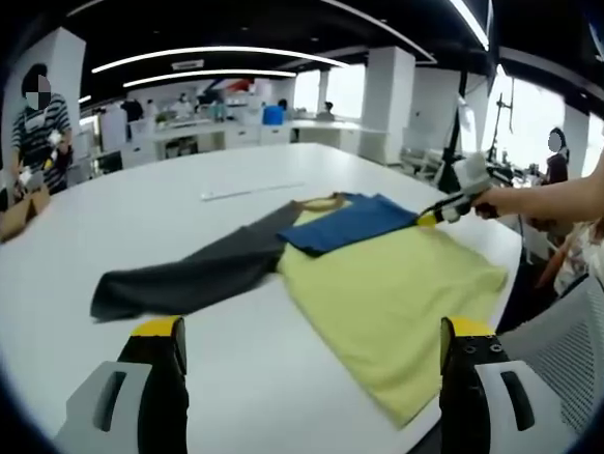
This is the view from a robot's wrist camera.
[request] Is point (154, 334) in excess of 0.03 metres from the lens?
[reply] yes
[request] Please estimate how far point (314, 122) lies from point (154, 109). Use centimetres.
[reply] The Euclidean distance from point (314, 122) to point (154, 109) measures 463.7 centimetres.
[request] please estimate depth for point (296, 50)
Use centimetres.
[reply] Point (296, 50) lies at roughly 400.3 centimetres from the camera.
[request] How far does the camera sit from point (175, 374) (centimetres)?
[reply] The z-distance from the camera to point (175, 374) is 6.3 centimetres.
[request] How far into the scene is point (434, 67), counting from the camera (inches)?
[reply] Point (434, 67) lies at roughly 123.1 inches from the camera.
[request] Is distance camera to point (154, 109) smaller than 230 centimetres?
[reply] no
